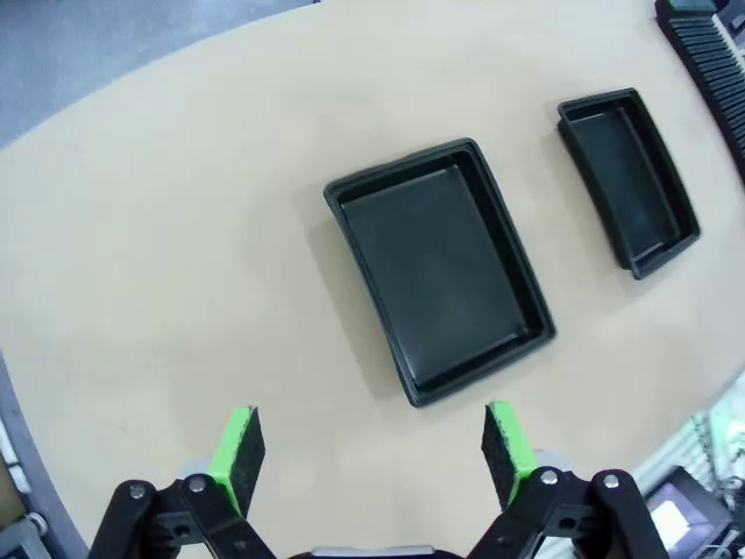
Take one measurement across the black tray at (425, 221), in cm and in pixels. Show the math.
Physical size: about 18.7 cm
Edges: (398, 160), (486, 374)
Size in the image = sqrt((486 - 398)^2 + (374 - 160)^2) = 231 px
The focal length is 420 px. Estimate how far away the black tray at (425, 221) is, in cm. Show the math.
Depth = focal length * physical size / size in the image = 420 * 18.7 / 231 = 34.0 cm
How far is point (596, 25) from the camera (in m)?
0.413
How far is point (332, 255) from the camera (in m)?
0.342
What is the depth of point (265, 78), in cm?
34.8
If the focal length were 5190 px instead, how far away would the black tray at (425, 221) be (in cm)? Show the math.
Depth = focal length * physical size / size in the image = 5190 * 18.7 / 231 = 420.1 cm
